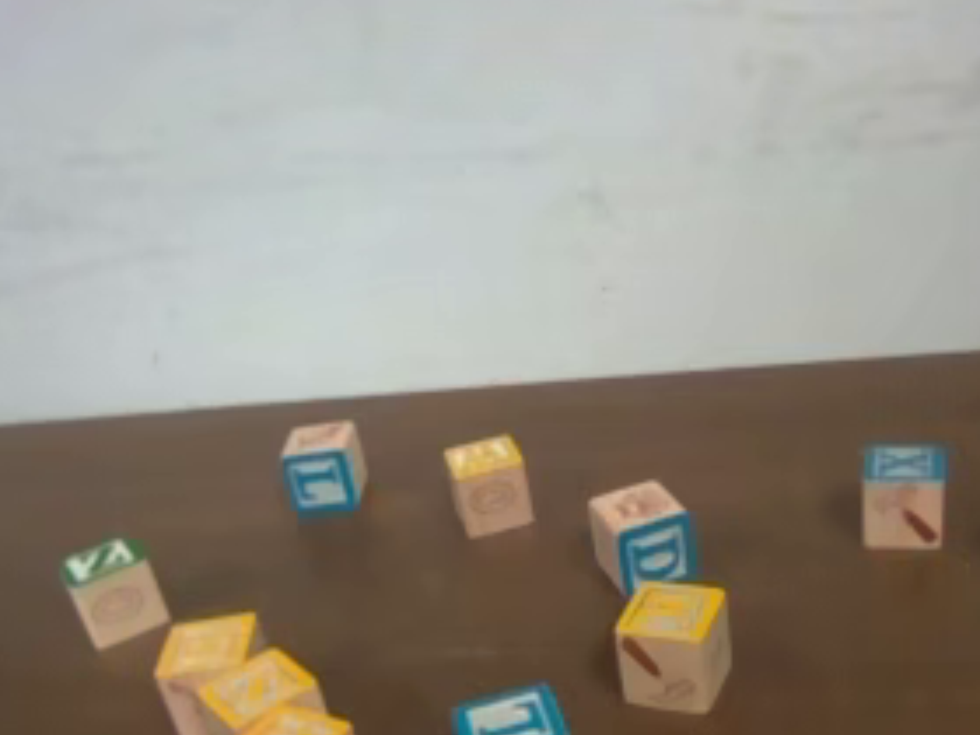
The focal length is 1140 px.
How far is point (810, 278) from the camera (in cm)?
60.6
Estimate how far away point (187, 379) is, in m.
0.669
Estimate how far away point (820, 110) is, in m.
0.562
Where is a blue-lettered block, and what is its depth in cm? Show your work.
Location: (327, 470)
Edge pixels: (317, 424), (332, 514)
Apparent size = √((332 - 317)² + (514 - 424)²) = 91 px
Real size ≈ 4.4 cm
Depth = focal length · real size / apparent size = 1140 · 4.4 / 91 = 55.1 cm
